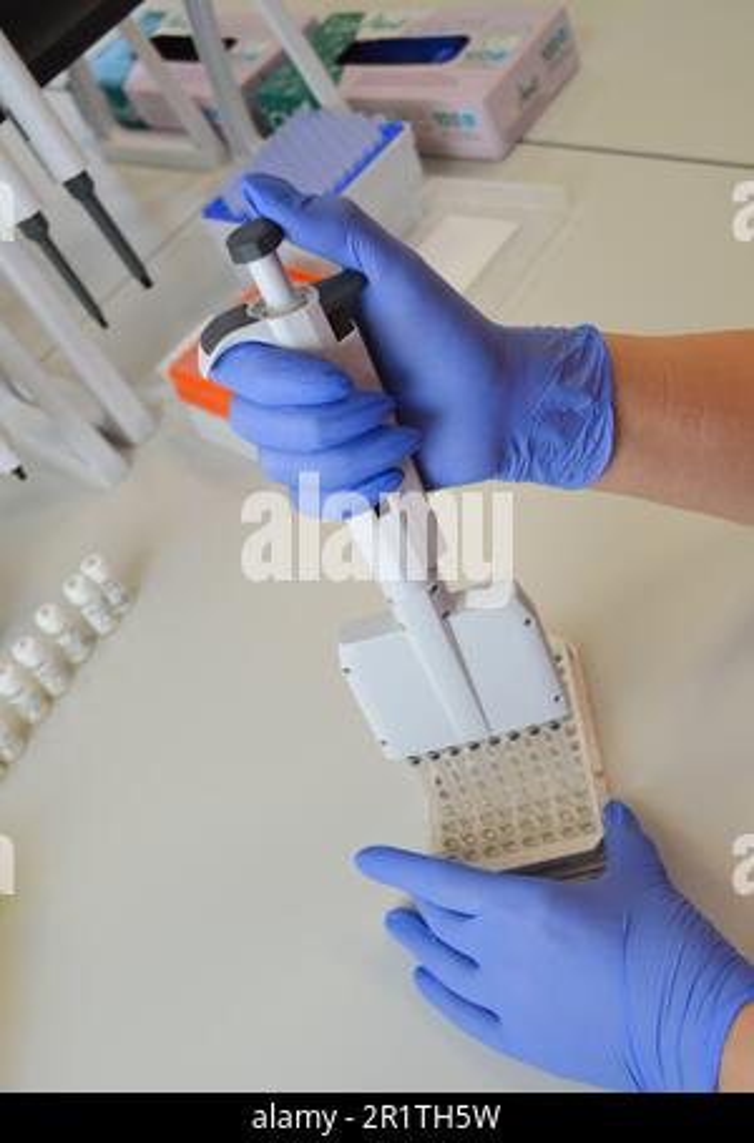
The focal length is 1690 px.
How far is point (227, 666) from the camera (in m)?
0.82
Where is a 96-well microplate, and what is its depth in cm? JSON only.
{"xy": [524, 792], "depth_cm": 71.7}
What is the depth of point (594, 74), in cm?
107.1
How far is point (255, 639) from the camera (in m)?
0.83
